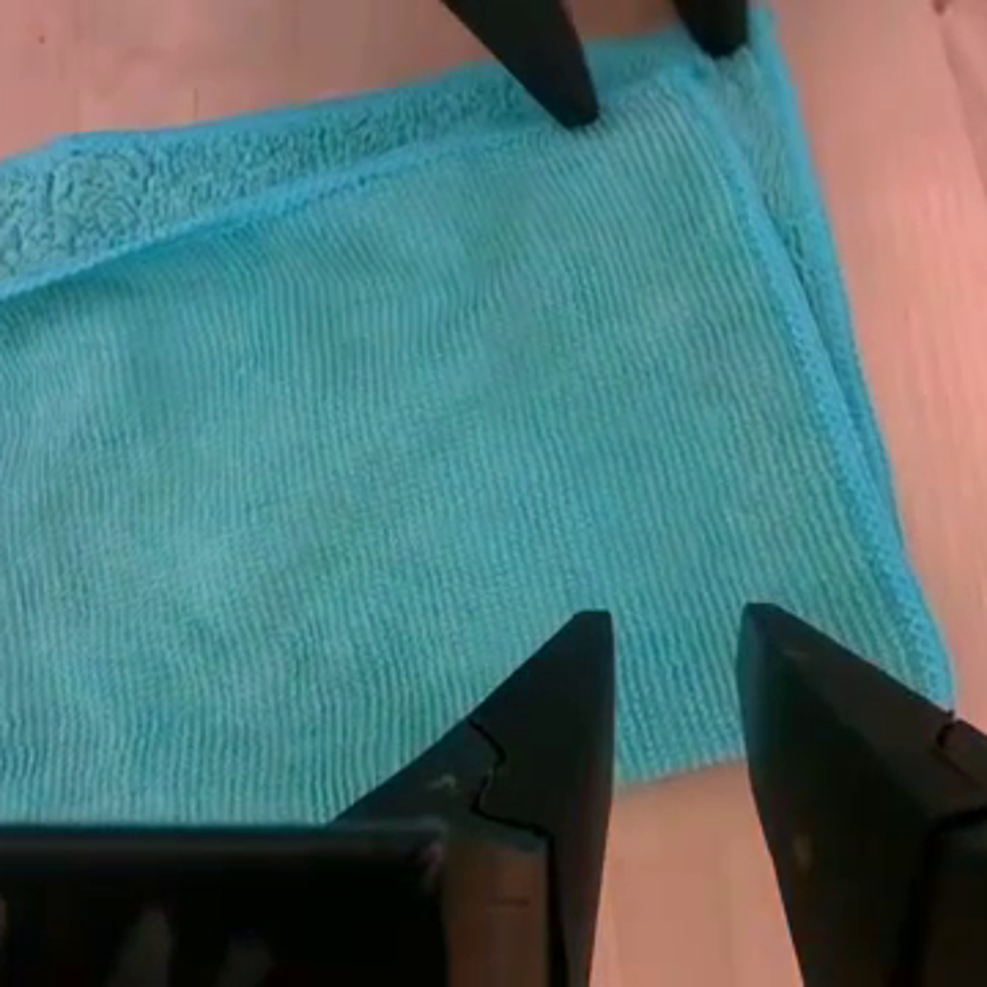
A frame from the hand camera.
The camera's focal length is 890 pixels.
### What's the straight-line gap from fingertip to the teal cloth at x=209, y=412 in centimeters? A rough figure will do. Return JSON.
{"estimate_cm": 11}

